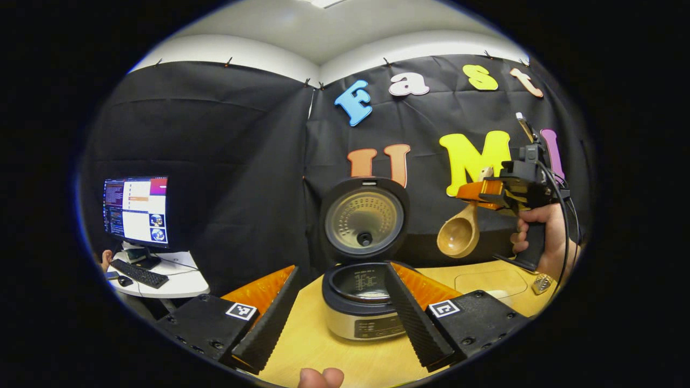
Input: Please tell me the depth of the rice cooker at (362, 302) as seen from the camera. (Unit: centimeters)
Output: 23.8 centimeters.
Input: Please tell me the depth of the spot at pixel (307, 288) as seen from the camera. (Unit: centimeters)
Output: 48.7 centimeters.
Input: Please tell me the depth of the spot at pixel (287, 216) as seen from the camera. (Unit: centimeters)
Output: 86.7 centimeters.
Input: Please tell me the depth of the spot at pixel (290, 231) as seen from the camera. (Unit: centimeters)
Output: 86.3 centimeters.
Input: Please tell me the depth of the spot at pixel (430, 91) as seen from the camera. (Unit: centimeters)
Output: 62.9 centimeters.
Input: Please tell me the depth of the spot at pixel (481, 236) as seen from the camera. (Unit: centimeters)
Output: 49.5 centimeters.
